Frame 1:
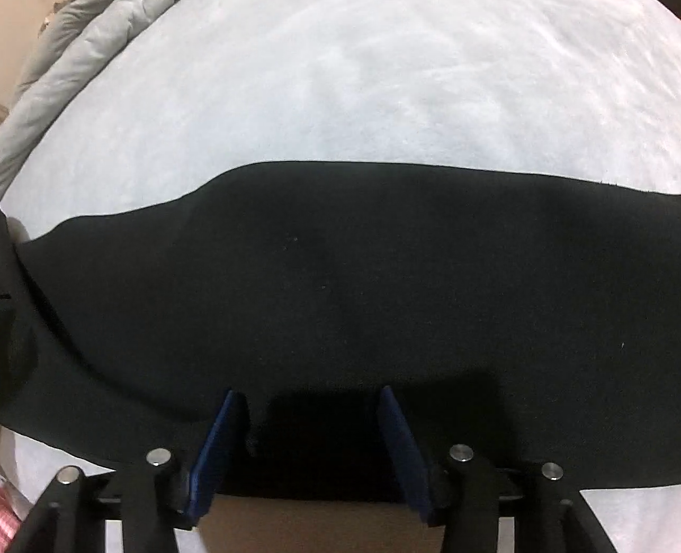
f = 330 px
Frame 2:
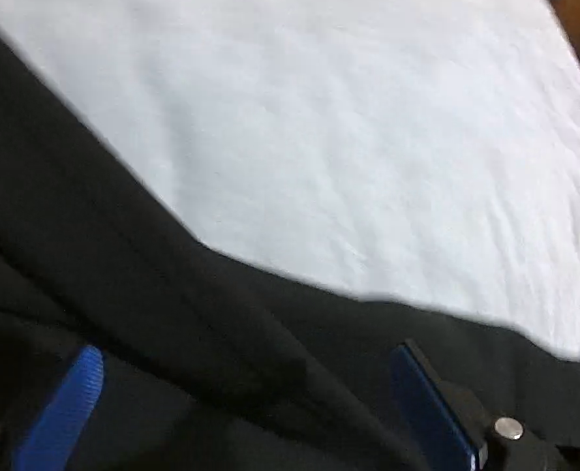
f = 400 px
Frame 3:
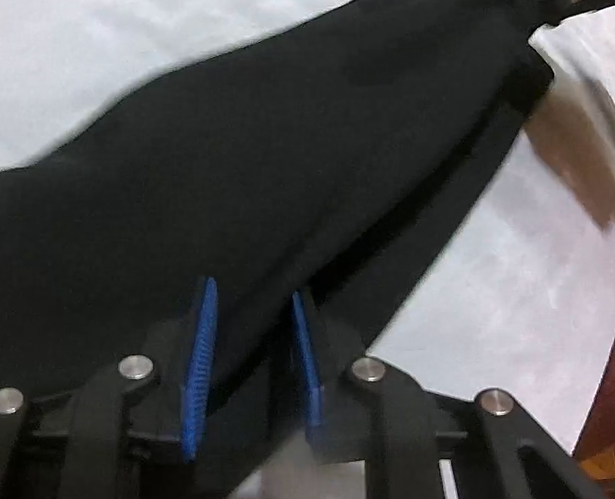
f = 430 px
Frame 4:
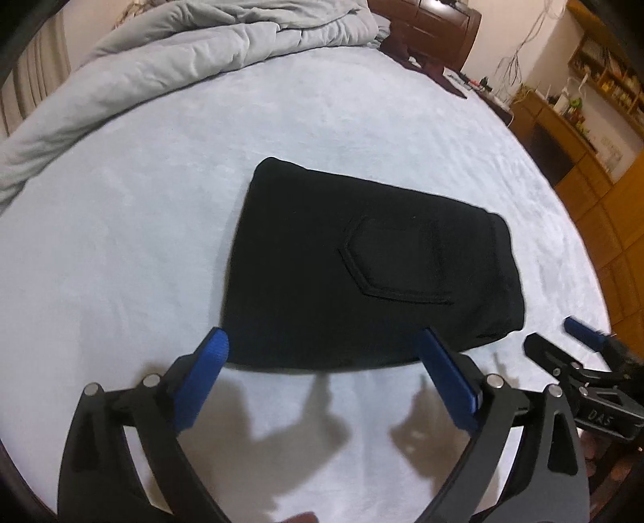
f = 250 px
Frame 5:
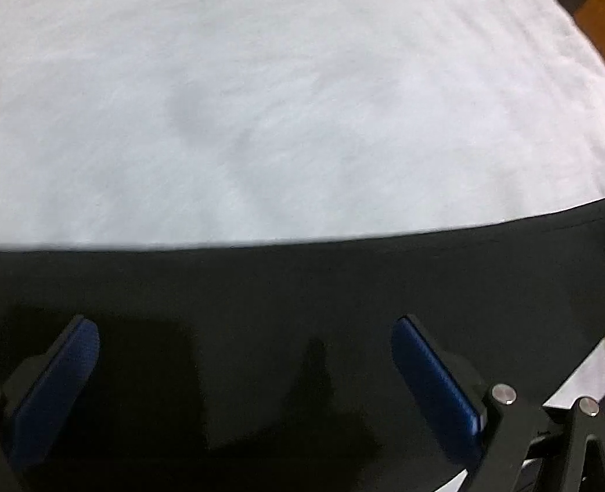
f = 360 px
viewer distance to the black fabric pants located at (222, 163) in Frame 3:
14.9 cm
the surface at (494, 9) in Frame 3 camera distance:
19.8 cm
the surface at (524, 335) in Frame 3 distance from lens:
16.5 cm
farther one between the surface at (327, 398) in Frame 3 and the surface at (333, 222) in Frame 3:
the surface at (333, 222) in Frame 3
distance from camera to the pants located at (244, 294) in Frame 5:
13.8 cm
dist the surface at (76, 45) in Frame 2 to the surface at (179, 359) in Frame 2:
16.7 cm
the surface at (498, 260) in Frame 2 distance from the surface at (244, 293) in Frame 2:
21.3 cm
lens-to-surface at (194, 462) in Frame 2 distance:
14.6 cm
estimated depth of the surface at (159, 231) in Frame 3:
13.7 cm
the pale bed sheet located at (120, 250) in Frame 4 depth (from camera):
19.9 cm
